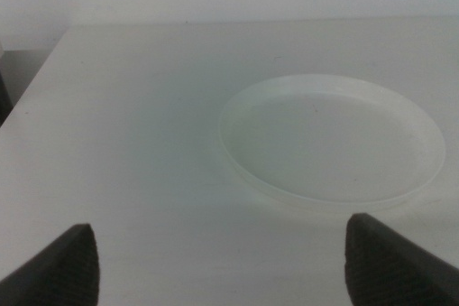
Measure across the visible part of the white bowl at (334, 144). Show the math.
Actual size ≈ 19.2 cm
Edge pixels: (219, 116), (442, 165)
Size in the image = √((442 - 219)² + (165 - 116)²) = 228 px
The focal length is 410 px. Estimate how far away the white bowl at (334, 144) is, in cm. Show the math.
Depth = focal length × actual size / size in the image = 410 × 19.2 / 228 = 34.5 cm
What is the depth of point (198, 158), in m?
0.358
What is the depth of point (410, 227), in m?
0.288
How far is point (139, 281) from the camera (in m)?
0.261
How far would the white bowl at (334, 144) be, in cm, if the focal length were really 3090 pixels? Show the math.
Depth = focal length × actual size / size in the image = 3090 × 19.2 / 228 = 260.2 cm
